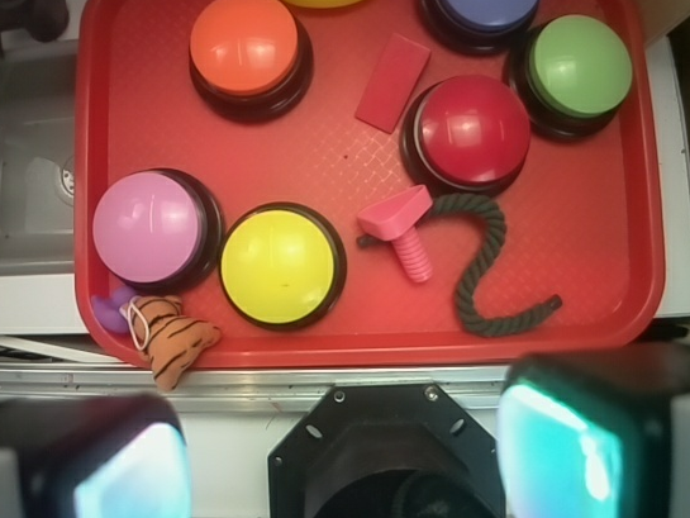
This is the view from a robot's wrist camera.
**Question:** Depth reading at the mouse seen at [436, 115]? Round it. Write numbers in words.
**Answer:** Not in this picture.

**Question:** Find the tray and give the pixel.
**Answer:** [595, 303]

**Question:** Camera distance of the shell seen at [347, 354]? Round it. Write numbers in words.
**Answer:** Not in view.

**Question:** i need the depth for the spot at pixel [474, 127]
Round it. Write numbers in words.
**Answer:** Ten inches.

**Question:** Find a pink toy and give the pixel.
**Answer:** [401, 231]

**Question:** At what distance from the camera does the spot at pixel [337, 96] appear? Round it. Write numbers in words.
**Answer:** Twelve inches.

